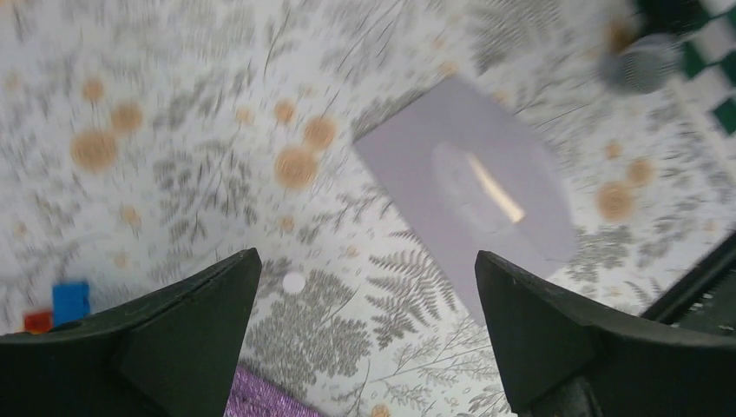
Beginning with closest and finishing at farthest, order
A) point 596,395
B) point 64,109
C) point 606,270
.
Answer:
point 596,395
point 64,109
point 606,270

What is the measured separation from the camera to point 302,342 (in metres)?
0.351

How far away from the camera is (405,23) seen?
366 mm

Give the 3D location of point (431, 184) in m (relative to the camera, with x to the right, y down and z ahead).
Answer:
(0.060, -0.027, 0.365)

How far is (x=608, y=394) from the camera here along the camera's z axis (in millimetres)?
66

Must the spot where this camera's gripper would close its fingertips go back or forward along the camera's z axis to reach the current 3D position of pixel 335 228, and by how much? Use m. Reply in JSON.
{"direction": "forward", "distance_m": 0.206}

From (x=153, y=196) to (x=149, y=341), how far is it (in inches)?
12.09

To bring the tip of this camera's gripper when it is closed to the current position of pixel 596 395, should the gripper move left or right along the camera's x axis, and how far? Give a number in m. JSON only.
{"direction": "right", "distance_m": 0.045}

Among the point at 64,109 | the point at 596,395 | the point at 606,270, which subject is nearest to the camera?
the point at 596,395

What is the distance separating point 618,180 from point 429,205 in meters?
0.203

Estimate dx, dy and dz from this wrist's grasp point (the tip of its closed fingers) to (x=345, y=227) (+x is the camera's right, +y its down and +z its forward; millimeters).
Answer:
(-21, -5, 207)

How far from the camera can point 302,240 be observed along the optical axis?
352mm

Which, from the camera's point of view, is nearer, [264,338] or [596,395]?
[596,395]

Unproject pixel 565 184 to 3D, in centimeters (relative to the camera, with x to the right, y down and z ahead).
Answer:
(20.0, -2.8, 37.9)

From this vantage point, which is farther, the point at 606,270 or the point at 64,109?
the point at 606,270

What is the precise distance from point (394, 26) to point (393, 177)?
149 mm

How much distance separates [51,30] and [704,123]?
2.137 feet

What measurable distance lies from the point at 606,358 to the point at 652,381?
0.035ft

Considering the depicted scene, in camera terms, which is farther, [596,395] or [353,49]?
[353,49]

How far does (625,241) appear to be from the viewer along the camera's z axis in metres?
0.384

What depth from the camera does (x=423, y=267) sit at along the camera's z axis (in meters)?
0.363

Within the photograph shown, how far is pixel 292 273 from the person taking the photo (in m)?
0.351

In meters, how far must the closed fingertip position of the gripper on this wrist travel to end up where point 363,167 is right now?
0.219

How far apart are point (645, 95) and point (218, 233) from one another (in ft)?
1.495

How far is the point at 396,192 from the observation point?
36.1cm

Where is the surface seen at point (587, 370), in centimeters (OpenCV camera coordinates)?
(4.3, 3.1, 7.3)

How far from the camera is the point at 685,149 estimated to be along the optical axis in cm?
39.2
